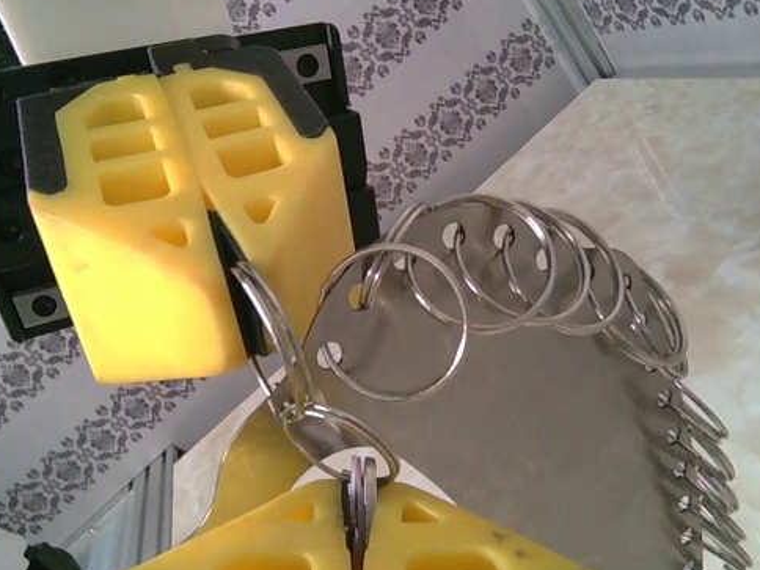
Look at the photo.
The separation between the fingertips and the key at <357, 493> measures 1.1 centimeters.
